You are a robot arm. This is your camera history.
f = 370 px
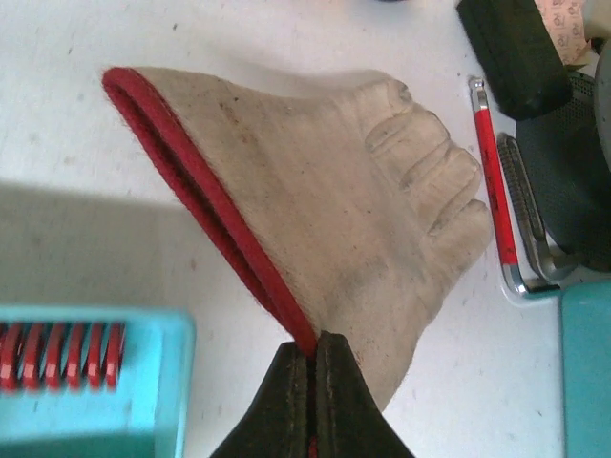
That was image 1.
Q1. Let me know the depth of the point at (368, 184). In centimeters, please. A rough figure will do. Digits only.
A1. 25

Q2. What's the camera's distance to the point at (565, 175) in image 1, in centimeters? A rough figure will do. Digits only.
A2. 33

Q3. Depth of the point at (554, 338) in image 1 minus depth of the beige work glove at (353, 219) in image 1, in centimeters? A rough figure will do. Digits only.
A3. 7

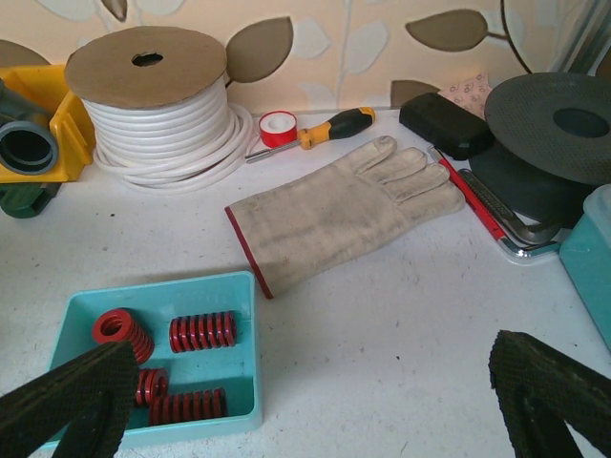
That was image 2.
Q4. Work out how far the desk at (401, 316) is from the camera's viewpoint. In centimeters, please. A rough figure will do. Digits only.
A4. 34

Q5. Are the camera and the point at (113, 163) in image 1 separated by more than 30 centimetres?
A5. no

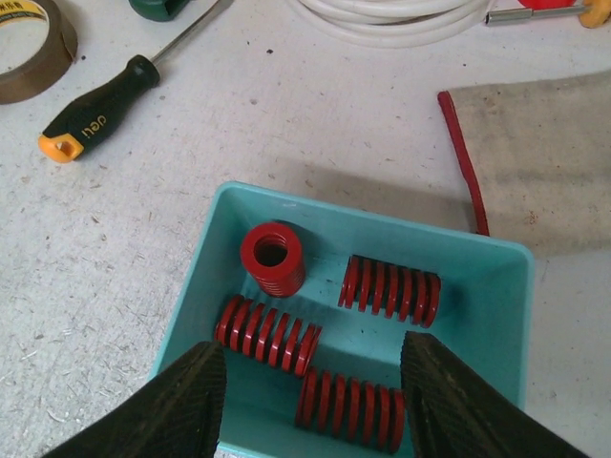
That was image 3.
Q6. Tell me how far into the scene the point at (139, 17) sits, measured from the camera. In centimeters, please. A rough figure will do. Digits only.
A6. 31

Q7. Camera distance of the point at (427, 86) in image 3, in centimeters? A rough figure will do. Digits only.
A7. 27

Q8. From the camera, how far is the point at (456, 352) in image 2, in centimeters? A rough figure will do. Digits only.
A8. 31

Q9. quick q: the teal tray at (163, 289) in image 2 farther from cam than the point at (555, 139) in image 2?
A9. no

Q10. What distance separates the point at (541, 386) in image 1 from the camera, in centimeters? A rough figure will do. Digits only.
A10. 28

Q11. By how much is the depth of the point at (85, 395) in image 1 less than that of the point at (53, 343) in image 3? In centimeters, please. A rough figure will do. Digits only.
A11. 5

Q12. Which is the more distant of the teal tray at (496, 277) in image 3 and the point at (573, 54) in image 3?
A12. point at (573, 54) in image 3

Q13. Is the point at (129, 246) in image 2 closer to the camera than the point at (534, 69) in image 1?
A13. no

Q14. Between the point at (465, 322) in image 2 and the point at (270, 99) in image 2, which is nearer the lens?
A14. point at (465, 322) in image 2

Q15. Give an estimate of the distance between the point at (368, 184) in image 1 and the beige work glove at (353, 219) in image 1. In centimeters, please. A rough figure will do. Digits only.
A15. 3

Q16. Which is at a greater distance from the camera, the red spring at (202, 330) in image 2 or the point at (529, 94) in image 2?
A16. point at (529, 94) in image 2

